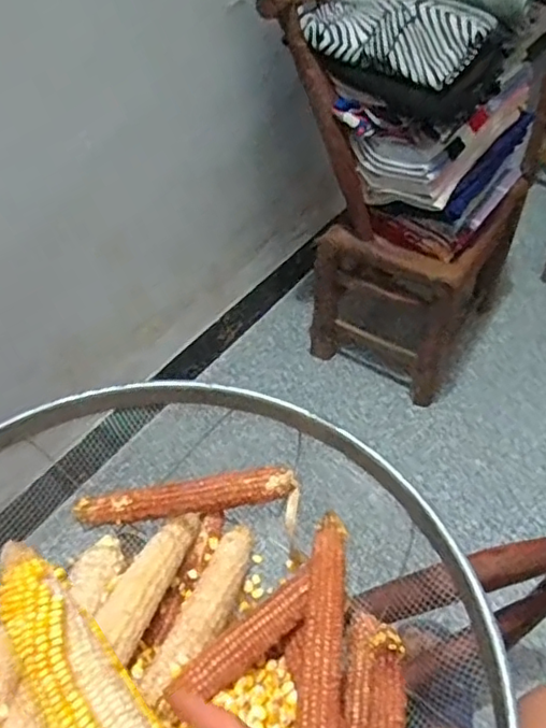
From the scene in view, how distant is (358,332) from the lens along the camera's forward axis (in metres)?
1.190

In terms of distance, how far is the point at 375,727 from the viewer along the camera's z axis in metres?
0.448

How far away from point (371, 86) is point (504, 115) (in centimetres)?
27.9

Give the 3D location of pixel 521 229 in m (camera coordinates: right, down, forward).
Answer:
(0.648, -0.348, 1.629)

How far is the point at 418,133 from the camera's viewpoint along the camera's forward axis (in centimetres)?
87.7

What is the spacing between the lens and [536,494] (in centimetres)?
106.8

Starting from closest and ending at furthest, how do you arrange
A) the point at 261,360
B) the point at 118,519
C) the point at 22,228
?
the point at 118,519 → the point at 22,228 → the point at 261,360

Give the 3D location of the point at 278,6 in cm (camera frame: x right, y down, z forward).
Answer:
(0.9, -46.8, 85.3)

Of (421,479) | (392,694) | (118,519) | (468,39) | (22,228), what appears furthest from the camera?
(421,479)

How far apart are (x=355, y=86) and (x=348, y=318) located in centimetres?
41.9

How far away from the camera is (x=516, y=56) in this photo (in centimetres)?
98.4

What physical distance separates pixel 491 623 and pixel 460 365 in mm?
881

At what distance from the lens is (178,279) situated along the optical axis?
1.110 meters

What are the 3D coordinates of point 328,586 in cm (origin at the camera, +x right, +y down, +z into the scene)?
(4.4, 17.5, 48.7)

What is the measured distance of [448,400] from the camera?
120.0cm

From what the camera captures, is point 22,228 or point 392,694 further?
point 22,228

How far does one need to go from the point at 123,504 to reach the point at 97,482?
517 mm

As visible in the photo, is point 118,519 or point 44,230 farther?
point 44,230

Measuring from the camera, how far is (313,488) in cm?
106.2

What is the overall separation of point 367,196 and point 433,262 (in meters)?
0.150

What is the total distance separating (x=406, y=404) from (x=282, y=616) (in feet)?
2.511

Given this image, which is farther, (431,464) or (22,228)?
(431,464)

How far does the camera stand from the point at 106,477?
3.509 ft
